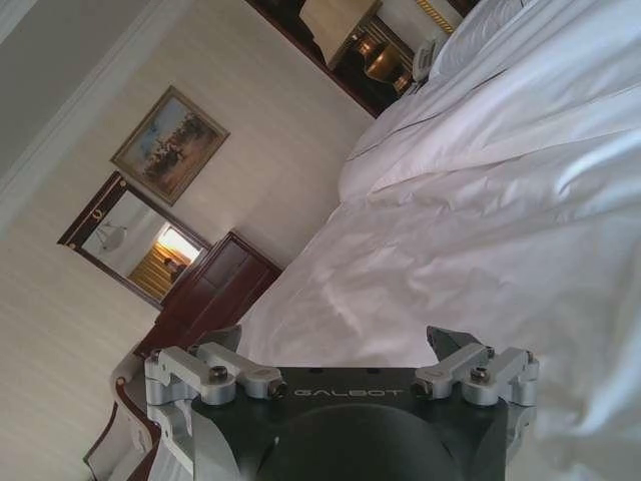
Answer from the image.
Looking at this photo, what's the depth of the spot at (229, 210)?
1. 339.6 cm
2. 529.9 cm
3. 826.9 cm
1
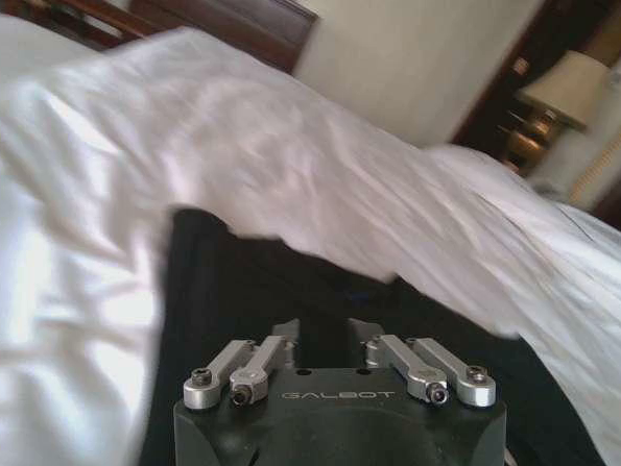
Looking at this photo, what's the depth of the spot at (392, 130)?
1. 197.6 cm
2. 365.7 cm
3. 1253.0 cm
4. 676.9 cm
2
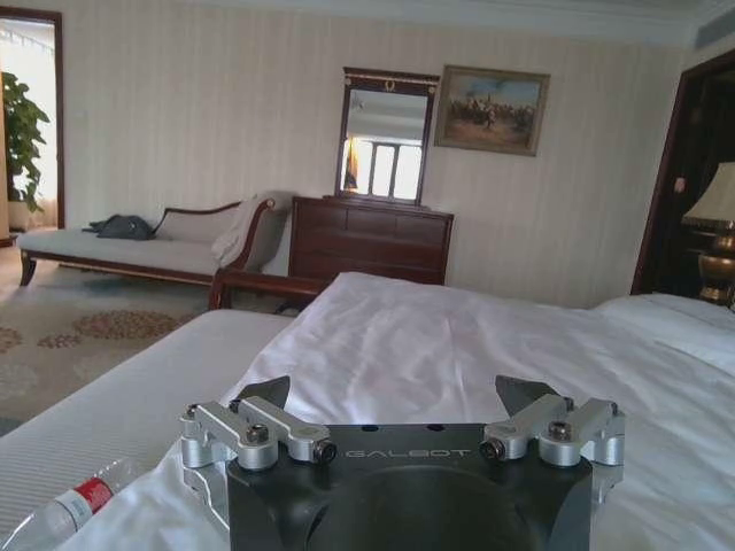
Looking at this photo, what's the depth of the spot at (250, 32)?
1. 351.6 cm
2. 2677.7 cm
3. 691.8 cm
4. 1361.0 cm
1
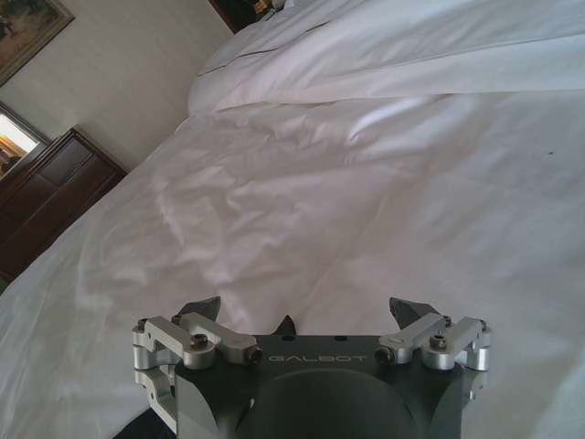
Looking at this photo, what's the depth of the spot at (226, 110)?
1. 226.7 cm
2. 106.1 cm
2
